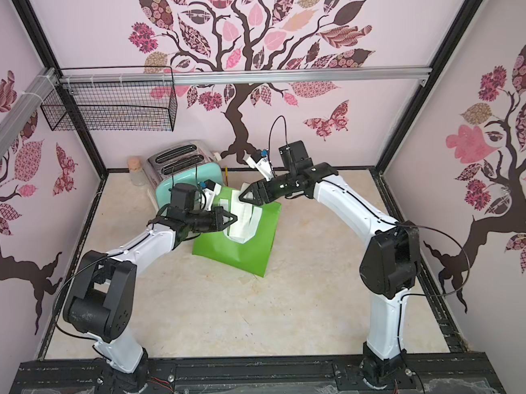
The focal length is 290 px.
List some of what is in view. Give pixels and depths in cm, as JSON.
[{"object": "mint green chrome toaster", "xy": [192, 162], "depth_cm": 100.4}, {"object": "small glass jar cork lid", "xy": [135, 163], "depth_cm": 110.5}, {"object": "black wire basket", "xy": [68, 106], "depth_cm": 97.8}]
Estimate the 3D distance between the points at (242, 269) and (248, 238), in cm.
10.7
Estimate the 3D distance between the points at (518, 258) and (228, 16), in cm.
95.3
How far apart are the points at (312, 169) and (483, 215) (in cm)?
50.4
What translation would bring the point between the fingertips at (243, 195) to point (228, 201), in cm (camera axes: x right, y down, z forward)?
-4.3, 1.9, 0.0
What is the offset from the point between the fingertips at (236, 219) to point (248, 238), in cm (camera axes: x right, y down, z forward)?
3.3, 5.2, -1.3
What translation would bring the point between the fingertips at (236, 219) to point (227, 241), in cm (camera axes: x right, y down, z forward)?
-2.7, 6.4, 0.1
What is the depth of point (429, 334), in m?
0.829
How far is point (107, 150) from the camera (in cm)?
121.0
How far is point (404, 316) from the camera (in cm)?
60.5
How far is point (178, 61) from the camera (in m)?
0.925
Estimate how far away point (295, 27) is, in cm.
85.2
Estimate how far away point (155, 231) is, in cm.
63.6
